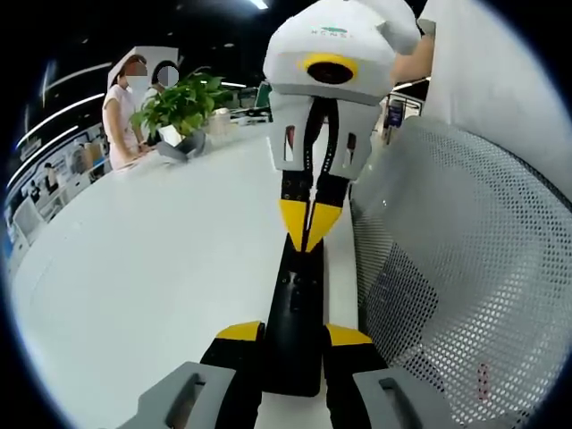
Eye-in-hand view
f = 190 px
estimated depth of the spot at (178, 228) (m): 0.218
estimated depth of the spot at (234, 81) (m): 4.015
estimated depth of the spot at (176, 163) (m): 0.465
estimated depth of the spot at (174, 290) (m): 0.144
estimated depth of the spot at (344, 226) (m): 0.225
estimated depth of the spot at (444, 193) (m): 0.140
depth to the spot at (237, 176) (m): 0.354
